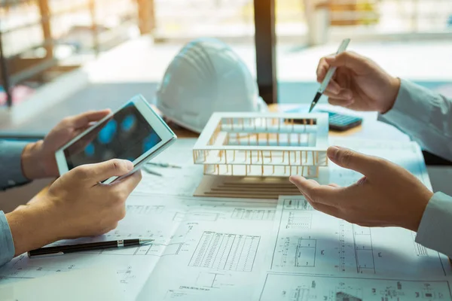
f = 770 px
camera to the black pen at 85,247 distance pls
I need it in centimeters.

It's 97.3 cm away.

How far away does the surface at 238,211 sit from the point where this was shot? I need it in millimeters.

Its depth is about 1045 mm.

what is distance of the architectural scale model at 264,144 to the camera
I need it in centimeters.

Estimated at 120.0 cm.

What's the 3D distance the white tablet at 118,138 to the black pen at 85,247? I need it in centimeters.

About 20.5 cm.

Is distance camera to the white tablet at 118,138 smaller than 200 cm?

Yes.

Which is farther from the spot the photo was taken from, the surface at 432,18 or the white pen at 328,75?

The surface at 432,18, by depth.

